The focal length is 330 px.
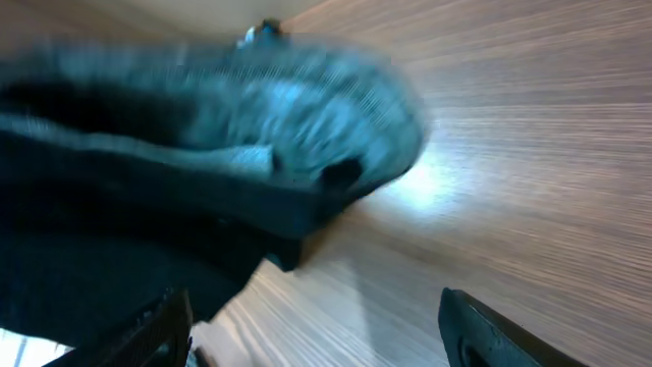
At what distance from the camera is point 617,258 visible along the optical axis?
0.231 meters

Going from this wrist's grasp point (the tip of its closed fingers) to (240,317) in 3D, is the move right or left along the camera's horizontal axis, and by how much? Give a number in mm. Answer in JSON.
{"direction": "left", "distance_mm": 146}

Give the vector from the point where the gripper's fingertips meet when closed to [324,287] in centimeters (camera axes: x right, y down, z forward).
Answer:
(0.3, 10.8, 35.2)

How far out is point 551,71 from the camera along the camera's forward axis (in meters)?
0.292

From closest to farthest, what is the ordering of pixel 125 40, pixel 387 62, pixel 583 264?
pixel 583 264
pixel 387 62
pixel 125 40

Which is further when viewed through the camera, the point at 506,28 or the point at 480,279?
the point at 506,28

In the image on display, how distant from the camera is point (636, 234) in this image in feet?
0.744

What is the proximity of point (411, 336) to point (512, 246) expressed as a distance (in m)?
0.136

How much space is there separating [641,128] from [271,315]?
491 millimetres

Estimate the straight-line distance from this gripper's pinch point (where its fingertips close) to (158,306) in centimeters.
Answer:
4.3

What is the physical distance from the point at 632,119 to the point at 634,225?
0.079m

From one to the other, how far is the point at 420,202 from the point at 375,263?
91 millimetres

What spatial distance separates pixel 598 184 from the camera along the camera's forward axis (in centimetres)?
24.9

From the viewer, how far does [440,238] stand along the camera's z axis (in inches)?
13.23

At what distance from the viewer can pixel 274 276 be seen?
1.771ft

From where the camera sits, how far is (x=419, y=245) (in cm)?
35.3

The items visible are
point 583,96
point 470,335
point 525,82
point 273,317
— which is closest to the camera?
point 470,335

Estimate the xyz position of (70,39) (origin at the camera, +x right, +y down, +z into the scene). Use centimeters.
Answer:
(-61.7, -35.1, 80.0)

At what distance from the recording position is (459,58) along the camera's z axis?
36.8cm

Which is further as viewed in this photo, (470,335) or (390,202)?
(390,202)

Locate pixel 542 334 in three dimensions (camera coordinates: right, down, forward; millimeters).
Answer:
(170, 118, 253)

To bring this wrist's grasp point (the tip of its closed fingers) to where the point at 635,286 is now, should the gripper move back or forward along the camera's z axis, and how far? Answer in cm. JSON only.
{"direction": "forward", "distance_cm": 12.6}

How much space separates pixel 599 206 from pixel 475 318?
24.2 centimetres

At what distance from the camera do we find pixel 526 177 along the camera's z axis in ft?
0.944

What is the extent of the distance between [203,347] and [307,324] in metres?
0.342

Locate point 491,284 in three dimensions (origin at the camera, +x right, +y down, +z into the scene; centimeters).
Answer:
(14.9, 9.0, 28.9)

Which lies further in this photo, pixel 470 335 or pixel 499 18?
pixel 499 18
